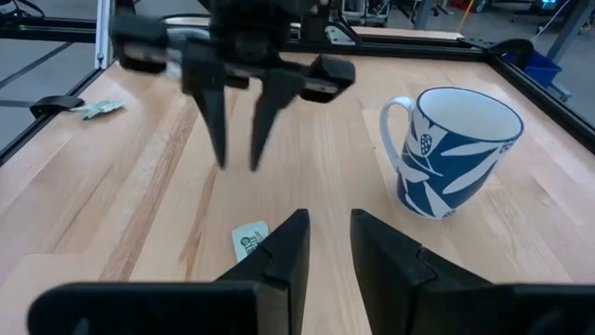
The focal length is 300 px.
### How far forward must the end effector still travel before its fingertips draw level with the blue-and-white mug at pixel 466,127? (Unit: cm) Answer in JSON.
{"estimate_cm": 17.3}

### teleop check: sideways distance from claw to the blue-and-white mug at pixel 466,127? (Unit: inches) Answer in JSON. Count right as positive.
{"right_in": 5.6}

